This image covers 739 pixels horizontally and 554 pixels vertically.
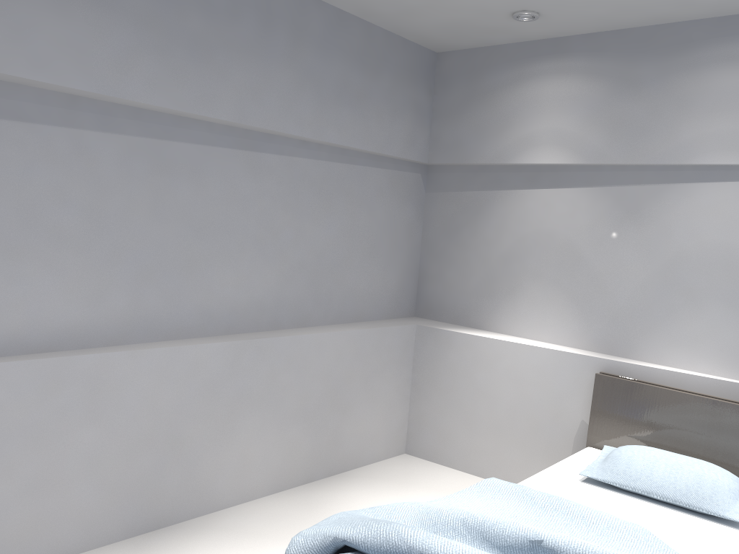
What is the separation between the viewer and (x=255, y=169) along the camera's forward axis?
3448 millimetres

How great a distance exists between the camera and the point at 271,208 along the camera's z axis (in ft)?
11.7

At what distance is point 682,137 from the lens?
3.40 metres

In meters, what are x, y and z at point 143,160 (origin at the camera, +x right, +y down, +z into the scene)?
(-1.05, -0.54, 2.97)

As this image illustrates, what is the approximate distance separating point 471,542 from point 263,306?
1.84m

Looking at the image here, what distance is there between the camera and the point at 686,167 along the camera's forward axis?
3.45 m

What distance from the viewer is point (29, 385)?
8.55 ft

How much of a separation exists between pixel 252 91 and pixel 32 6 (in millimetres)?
1071

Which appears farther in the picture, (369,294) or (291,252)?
(369,294)

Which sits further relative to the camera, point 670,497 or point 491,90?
point 491,90

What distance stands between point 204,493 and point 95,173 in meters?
1.67

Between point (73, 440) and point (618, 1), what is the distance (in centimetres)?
329

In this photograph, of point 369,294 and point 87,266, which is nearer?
point 87,266

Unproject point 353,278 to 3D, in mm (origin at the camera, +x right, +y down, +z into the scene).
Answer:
(-100, 12, 4140)

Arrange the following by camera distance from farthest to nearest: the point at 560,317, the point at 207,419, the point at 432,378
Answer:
the point at 432,378, the point at 560,317, the point at 207,419

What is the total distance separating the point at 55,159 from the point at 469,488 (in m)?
2.23

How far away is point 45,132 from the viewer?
104 inches

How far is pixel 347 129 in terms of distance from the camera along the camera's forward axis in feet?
12.4

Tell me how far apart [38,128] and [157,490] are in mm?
1732

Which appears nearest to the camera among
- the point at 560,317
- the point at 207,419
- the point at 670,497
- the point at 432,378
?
the point at 670,497

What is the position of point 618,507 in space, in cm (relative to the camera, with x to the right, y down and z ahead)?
(107, 99, 276)

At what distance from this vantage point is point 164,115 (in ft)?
9.91

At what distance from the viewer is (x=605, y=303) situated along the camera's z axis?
3746 mm
